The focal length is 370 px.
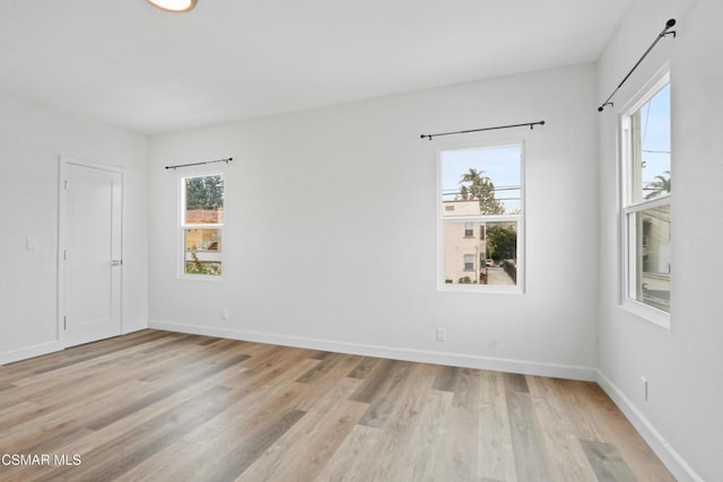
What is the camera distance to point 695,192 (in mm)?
1749

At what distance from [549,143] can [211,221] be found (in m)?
4.11

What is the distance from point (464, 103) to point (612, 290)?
6.93ft

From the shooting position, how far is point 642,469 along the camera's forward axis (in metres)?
1.96

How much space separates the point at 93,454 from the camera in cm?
210

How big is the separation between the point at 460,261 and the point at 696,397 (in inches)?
82.5

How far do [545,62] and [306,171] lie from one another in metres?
2.60

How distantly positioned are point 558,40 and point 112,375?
15.7 feet

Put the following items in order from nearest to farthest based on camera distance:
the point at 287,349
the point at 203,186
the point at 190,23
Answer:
1. the point at 190,23
2. the point at 287,349
3. the point at 203,186

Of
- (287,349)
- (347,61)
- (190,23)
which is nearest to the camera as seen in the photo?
(190,23)

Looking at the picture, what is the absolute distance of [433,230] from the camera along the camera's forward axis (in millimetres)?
3689

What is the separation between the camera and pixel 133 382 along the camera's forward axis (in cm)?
322

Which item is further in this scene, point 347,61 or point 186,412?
point 347,61

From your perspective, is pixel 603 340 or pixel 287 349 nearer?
pixel 603 340

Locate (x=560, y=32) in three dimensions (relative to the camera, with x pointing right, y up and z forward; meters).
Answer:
(1.49, 1.56, 2.74)

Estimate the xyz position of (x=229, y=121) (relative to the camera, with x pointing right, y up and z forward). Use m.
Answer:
(-1.70, 1.54, 4.72)

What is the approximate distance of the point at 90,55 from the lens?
3.02 metres

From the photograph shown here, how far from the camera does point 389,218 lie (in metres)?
3.87

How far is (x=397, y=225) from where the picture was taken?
3.84 meters

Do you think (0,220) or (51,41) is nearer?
(51,41)

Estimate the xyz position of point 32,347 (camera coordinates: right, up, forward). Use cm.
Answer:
(-355, -115, 395)

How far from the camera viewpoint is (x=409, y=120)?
3.80 meters

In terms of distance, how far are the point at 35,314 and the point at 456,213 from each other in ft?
15.3
